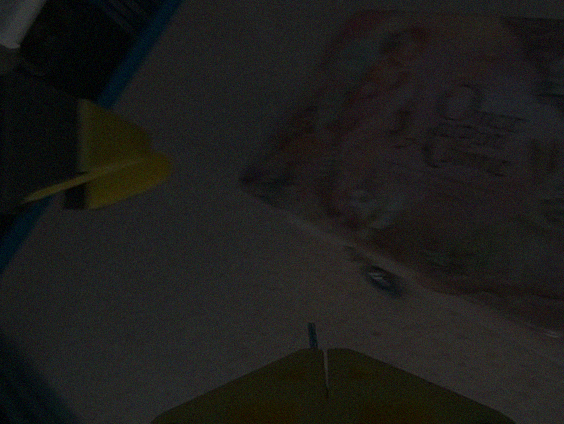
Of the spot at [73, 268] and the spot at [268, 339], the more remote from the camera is the spot at [73, 268].
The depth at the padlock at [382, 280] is 29.8 cm.
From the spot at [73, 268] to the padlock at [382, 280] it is 43.4 cm.
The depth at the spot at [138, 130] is 24.8 cm.
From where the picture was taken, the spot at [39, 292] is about 61.4 cm away.
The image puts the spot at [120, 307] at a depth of 51.0 cm.
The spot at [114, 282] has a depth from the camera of 53.4 cm.
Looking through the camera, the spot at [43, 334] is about 56.7 cm away.
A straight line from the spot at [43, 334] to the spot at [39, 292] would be 6.8 cm long.
